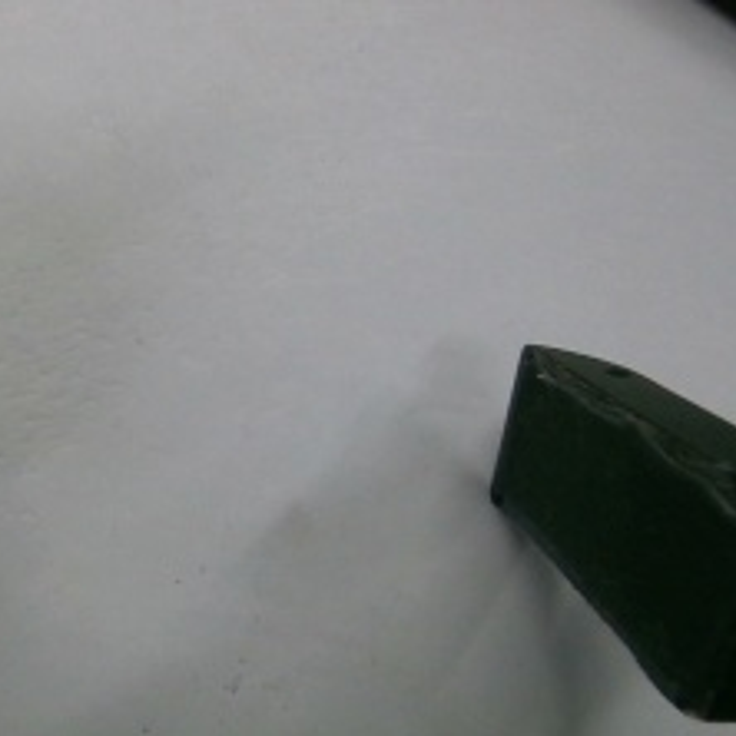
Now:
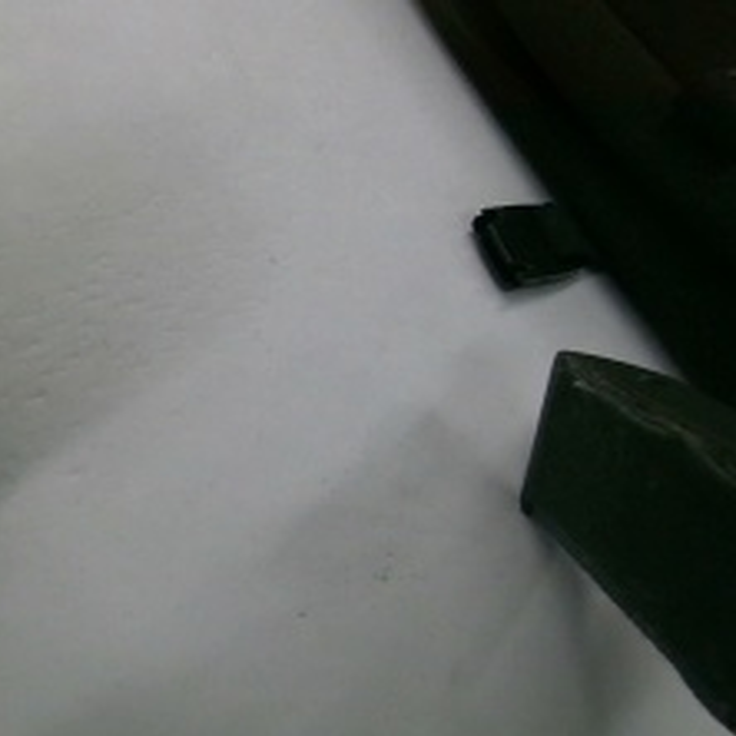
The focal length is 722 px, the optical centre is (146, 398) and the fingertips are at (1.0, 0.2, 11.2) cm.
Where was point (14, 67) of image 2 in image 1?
out of view
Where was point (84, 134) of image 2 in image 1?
out of view
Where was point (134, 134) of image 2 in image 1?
[6, 206]
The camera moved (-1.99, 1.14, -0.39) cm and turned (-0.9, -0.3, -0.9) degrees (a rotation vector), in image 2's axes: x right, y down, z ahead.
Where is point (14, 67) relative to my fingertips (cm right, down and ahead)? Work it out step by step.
In image 1: out of view, so can't triangulate
Estimated depth ≈ 13.0 cm
Right of the camera = (x - centre x) * depth / focal length = (14 - 146) * 13.0 / 722 = -2.4 cm
Down from the camera = (y - centre y) * depth / focal length = (67 - 398) * 13.0 / 722 = -6.0 cm
From the fingertips = (right, down, depth) - fingertips = (-2.4, -6.0, 13.0) - (1.0, 0.2, 11.2) = (-3.4, -6.2, 1.8) cm
Between the fingers? no
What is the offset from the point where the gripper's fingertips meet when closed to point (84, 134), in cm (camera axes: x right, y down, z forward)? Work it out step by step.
In image 1: out of view, so can't triangulate
Estimated depth ≈ 12.4 cm
Right of the camera = (x - centre x) * depth / focal length = (84 - 146) * 12.4 / 722 = -1.1 cm
Down from the camera = (y - centre y) * depth / focal length = (134 - 398) * 12.4 / 722 = -4.5 cm
From the fingertips = (right, down, depth) - fingertips = (-1.1, -4.5, 12.4) - (1.0, 0.2, 11.2) = (-2.1, -4.7, 1.2) cm
Between the fingers? no
